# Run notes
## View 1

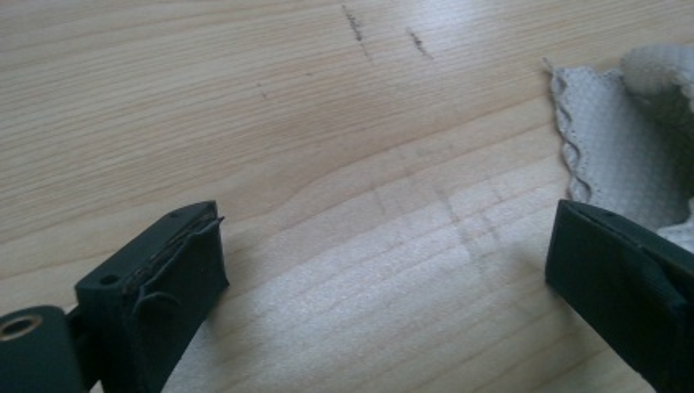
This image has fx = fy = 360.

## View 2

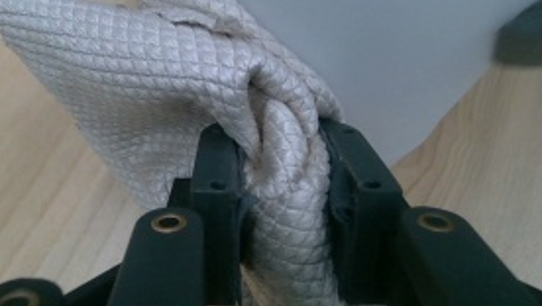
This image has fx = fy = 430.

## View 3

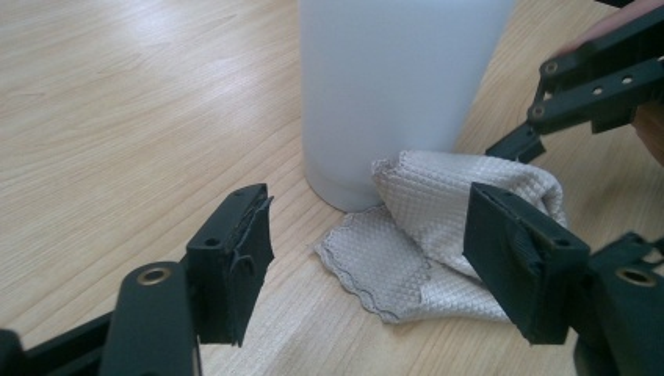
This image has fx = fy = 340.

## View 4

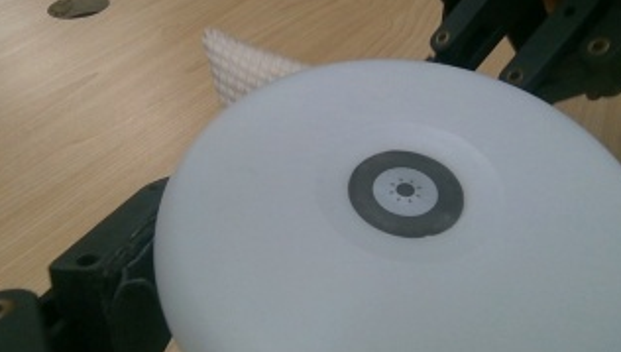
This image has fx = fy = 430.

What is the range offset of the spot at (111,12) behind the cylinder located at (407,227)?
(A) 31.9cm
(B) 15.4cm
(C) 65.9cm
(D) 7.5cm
(A)
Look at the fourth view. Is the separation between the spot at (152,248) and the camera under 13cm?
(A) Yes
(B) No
(A)
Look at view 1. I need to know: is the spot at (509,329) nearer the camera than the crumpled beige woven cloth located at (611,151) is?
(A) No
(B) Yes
(B)
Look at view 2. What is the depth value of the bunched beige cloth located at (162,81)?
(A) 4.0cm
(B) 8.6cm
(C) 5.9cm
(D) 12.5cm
(B)
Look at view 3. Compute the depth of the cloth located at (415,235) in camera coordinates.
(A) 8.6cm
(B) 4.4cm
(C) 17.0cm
(C)
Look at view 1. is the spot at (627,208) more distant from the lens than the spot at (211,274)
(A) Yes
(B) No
(A)
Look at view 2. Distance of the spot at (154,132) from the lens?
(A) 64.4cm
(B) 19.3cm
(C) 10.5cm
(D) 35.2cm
(C)
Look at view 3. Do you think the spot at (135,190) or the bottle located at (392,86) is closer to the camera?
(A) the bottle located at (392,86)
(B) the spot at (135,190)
(A)
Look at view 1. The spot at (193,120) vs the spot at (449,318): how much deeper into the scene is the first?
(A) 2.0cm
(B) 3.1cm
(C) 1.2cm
(B)
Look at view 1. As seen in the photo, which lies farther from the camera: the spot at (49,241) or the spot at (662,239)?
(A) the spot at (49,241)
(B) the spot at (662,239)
(A)
